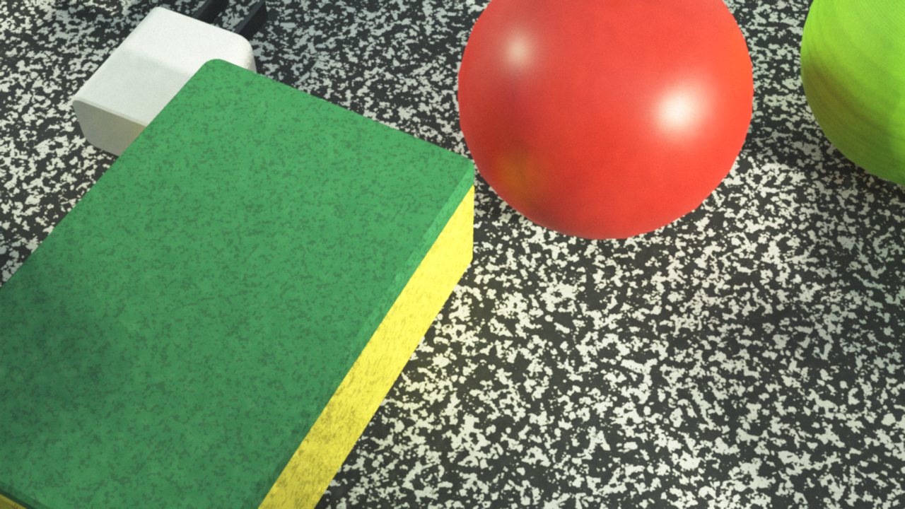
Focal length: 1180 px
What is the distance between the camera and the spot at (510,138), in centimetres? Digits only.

24.8

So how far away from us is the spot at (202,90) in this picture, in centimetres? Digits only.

26.3

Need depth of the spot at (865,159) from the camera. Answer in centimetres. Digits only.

27.4

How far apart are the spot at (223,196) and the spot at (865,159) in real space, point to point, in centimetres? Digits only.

14.6

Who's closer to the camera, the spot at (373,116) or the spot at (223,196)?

spot at (223,196)

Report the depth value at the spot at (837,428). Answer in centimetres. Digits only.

25.4

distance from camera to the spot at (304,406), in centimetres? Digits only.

21.7

